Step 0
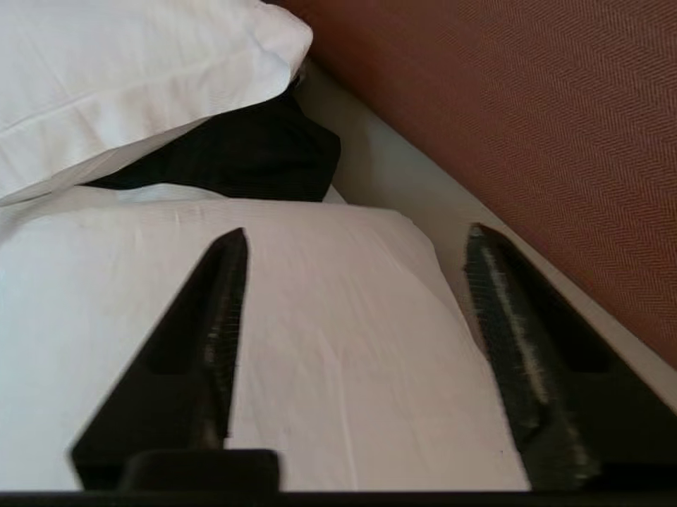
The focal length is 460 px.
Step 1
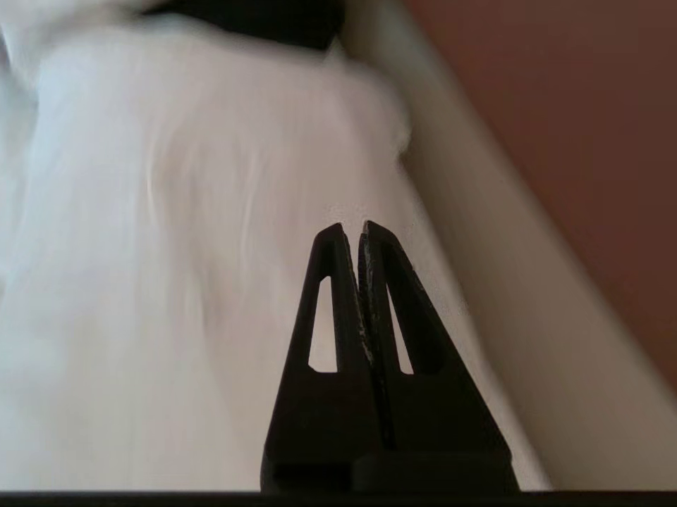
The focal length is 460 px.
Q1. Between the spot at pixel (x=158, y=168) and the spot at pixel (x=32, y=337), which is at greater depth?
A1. the spot at pixel (x=32, y=337)

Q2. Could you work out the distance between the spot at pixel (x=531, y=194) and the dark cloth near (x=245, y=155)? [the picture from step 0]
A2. 34.7cm

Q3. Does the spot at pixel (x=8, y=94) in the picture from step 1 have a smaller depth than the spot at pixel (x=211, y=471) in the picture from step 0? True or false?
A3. false

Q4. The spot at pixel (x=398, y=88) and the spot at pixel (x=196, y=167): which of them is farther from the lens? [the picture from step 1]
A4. the spot at pixel (x=398, y=88)

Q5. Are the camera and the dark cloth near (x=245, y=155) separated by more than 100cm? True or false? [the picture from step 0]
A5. false

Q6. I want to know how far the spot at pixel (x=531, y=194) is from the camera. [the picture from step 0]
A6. 44.6cm

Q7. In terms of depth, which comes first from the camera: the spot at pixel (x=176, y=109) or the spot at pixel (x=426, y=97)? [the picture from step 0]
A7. the spot at pixel (x=176, y=109)

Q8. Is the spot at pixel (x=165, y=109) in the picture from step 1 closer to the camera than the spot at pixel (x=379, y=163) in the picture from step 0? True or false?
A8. true

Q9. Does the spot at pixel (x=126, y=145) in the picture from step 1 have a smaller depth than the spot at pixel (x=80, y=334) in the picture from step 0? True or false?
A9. false

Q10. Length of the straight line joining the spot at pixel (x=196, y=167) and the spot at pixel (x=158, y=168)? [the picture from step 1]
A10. 3.2cm

